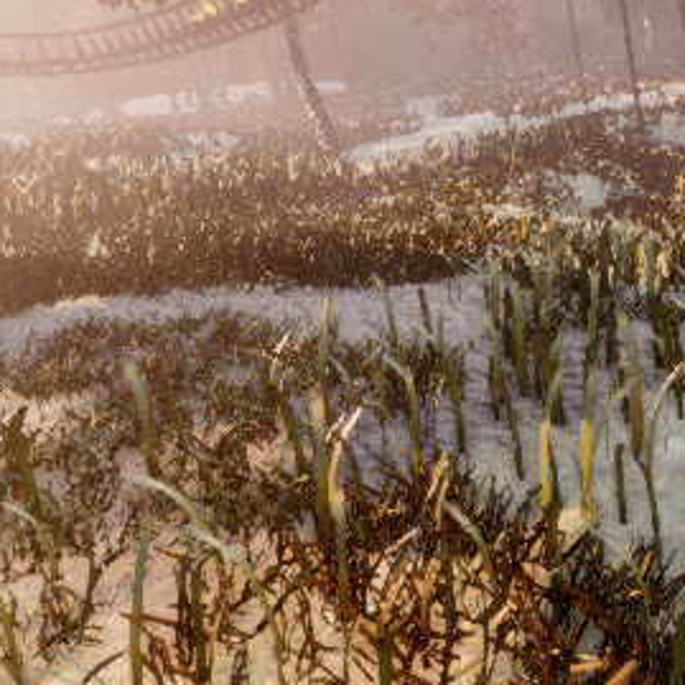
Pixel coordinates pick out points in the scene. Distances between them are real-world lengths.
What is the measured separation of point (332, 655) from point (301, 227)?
14045 mm

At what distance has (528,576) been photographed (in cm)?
463

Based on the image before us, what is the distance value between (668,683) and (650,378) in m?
4.29

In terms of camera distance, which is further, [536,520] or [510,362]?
[510,362]

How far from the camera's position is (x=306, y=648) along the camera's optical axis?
4.51 metres

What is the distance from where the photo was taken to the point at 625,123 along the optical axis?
31553 millimetres

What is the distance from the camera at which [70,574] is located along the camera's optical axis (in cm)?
567

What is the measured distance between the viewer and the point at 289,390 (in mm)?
8278

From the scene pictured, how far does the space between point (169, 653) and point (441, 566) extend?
1453mm

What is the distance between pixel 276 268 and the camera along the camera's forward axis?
1345 centimetres

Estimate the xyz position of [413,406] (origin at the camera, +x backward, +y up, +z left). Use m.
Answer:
(-6.26, -0.46, -0.58)

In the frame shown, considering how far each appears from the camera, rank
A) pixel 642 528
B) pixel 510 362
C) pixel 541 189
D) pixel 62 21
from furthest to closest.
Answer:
pixel 62 21, pixel 541 189, pixel 510 362, pixel 642 528

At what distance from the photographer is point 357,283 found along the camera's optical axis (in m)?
12.6

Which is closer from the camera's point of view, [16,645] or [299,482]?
[16,645]

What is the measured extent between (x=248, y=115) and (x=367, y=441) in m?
60.0

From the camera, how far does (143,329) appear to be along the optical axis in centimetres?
1050

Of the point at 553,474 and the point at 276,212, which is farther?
the point at 276,212

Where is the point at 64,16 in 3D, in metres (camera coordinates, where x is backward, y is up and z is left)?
(-69.61, 26.59, 21.49)

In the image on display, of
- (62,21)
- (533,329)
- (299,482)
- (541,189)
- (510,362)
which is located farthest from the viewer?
(62,21)

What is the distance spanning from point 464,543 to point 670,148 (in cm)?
2599

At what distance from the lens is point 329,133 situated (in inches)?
1345

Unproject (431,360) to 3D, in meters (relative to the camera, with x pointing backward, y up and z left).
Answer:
(-8.24, -0.15, -0.95)

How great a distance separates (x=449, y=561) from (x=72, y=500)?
3007mm
